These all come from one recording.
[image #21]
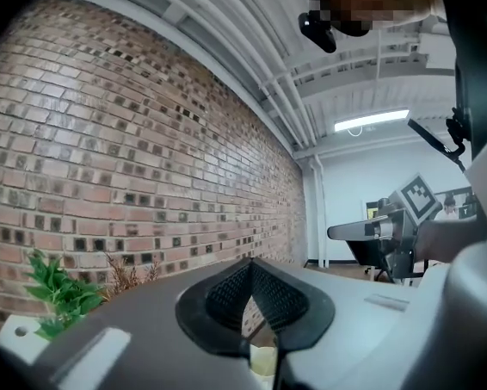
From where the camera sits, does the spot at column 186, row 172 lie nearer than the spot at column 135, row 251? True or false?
false
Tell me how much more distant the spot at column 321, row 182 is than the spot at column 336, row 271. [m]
0.65 m
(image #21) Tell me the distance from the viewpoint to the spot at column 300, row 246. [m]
2.26 m
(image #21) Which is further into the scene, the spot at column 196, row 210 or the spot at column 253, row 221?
the spot at column 253, row 221
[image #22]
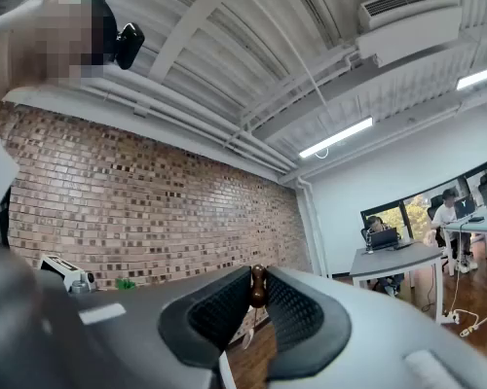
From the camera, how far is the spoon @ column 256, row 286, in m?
0.10 m
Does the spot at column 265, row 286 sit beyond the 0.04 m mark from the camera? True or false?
true
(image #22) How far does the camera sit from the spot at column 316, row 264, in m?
2.96 m
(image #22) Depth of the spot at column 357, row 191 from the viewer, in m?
2.52 m
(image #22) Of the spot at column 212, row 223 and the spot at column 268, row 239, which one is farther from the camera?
the spot at column 268, row 239
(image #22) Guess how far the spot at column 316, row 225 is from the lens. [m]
2.93 m
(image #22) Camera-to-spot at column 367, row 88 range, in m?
1.17 m
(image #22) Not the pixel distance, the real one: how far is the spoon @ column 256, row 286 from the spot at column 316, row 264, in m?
3.67 m
